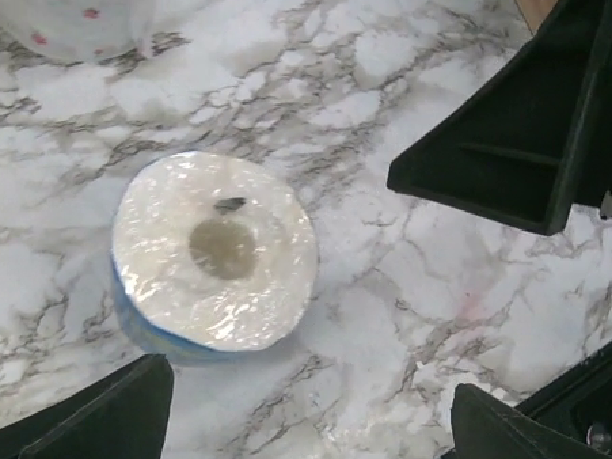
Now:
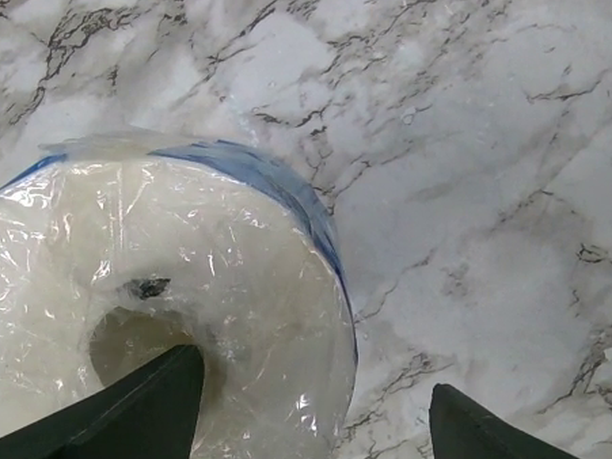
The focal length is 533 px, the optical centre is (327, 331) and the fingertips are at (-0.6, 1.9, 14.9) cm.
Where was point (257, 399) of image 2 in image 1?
[274, 274]
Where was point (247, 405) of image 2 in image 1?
[269, 276]
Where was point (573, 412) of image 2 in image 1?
[405, 402]
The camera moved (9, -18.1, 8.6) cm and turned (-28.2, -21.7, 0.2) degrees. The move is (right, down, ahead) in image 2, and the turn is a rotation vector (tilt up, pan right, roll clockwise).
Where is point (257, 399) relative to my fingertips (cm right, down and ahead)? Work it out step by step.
Match in image 1: (274, 274)
Lens distortion: small
Corrected for the turn = (274, 274) rotated by (28.2, 21.7, -0.2) degrees = (495, -46)
Disparity in y = -46 − 399 = -445 px
Pixels from centre = -46 − 331 = -377 px
Depth = (focal length × move down − pixels from centre × move ahead) / disparity = (533 × (-18.1) − (-377) × 8.6) / (-445) = (-9647.3 − (-3242.2)) / (-445) = -6405.1 / (-445) = 14.4 cm
Right of the camera = (x − centre x) × depth / focal length = (257 − 327) × 14.4 / 533 = -1.9 cm
Down from the camera = (y − centre y) × depth / focal length = (399 − 331) × 14.4 / 533 = 1.8 cm
Offset = (right, down, depth) − fingertips = (-1.9, 1.8, 14.4) − (-0.6, 1.9, 14.9) = (-1.3, -0.1, -0.5) cm
Between the fingers? yes
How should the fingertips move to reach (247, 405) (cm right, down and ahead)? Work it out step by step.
Match in image 1: (269, 276)
Lens distortion: small
Corrected for the turn = (269, 276) rotated by (28.2, 21.7, -0.2) degrees = (488, -42)
Disparity in y = -42 − 405 = -447 px
Pixels from centre = -42 − 331 = -373 px
Depth = (focal length × move down − pixels from centre × move ahead) / disparity = (533 × (-18.1) − (-373) × 8.6) / (-447) = (-9647.3 − (-3207.8)) / (-447) = -6439.5 / (-447) = 14.4 cm
Right of the camera = (x − centre x) × depth / focal length = (247 − 327) × 14.4 / 533 = -2.2 cm
Down from the camera = (y − centre y) × depth / focal length = (405 − 331) × 14.4 / 533 = 2.0 cm
Offset = (right, down, depth) − fingertips = (-2.2, 2.0, 14.4) − (-0.6, 1.9, 14.9) = (-1.6, 0.1, -0.5) cm
Between the fingers? yes
